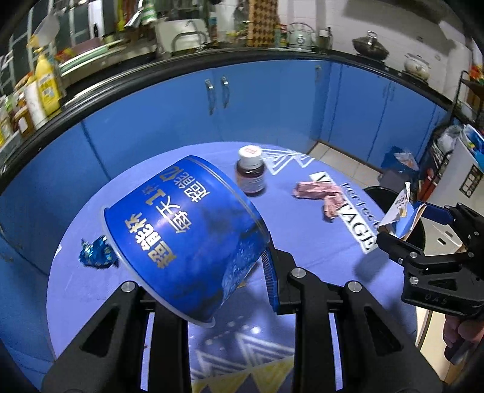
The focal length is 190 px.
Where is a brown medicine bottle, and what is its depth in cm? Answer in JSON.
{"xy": [249, 168], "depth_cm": 25.2}
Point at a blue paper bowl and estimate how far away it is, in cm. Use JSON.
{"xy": [189, 234], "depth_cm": 6.2}
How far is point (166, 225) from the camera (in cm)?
6.0
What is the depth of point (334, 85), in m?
1.062
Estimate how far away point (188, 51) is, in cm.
70.6
